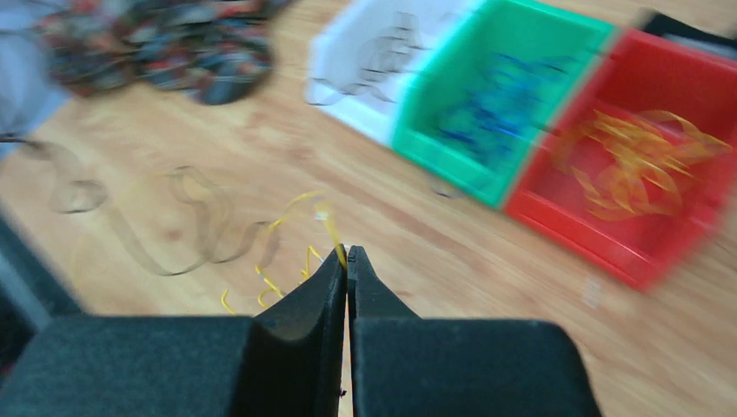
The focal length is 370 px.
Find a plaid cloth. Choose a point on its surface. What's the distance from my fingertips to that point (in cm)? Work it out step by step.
Where the fingertips would meet: pixel (350, 255), depth ≈ 14.9 cm
Plaid cloth: pixel (188, 43), depth ≈ 48.7 cm
Ahead = object depth - fingertip depth = 48.7 - 14.9 = 33.8 cm
Right of the fingertips ≈ -22.6 cm
Down from the fingertips ≈ -23.3 cm
Distance = √(ahead² + right² + down²) = √(33.8² + (-22.6)² + (-23.3)²) = 46.9 cm
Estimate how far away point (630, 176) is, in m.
0.331
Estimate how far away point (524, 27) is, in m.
0.362
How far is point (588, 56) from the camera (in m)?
0.309
